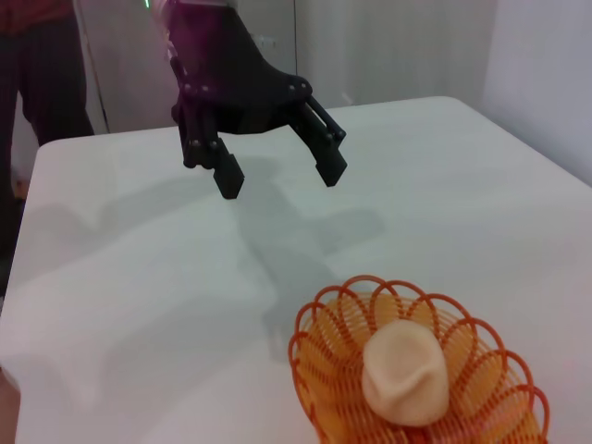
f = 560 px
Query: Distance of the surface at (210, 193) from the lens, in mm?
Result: Estimated at 625 millimeters.
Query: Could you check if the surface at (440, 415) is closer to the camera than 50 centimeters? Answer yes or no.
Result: Yes
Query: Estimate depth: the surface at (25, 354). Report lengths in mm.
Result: I'd say 422 millimeters.
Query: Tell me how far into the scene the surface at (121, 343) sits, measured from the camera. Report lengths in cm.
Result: That's 43.4 centimeters.
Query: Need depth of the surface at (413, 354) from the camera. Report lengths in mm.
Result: Roughly 340 millimeters from the viewpoint.
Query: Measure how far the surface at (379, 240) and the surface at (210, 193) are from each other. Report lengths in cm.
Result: Roughly 19.9 centimeters.
